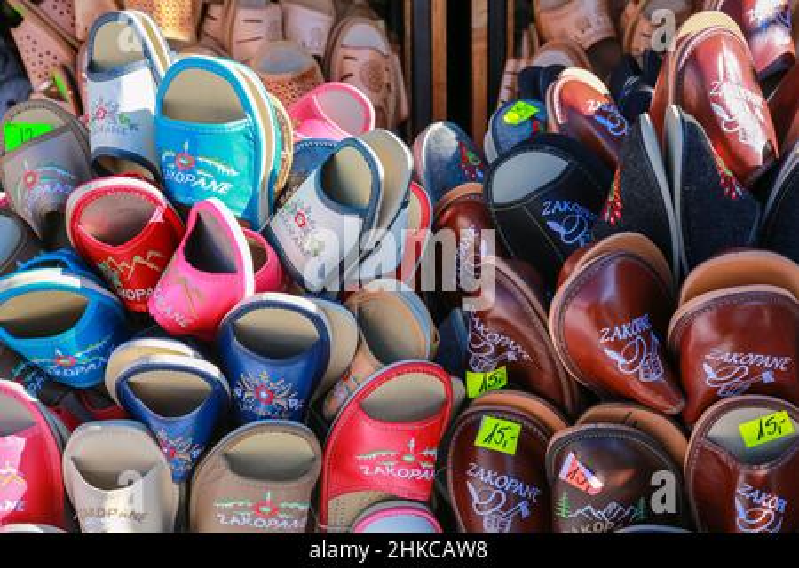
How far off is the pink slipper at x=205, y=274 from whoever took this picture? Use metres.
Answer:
1.167 m, roughly.
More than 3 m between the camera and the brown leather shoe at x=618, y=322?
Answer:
no
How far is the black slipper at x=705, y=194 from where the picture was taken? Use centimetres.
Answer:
I'd say 116.8 cm.
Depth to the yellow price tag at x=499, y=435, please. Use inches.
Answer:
46.8 in from the camera.
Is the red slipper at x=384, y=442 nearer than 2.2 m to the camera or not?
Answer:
yes
